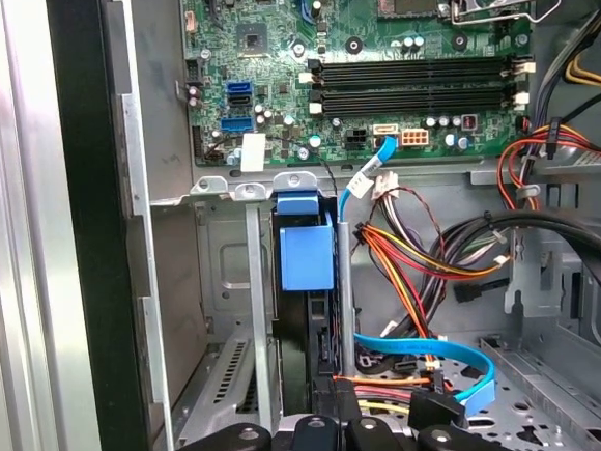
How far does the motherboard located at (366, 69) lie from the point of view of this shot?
293 mm, roughly.
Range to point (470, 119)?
About 295 mm from the camera.
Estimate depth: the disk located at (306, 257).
The depth is 168 mm.
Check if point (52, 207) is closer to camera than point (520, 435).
No.
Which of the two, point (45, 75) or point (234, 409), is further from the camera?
Point (45, 75), by depth.
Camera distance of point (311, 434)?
103 mm or so.
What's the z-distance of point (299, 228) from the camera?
About 167 mm.
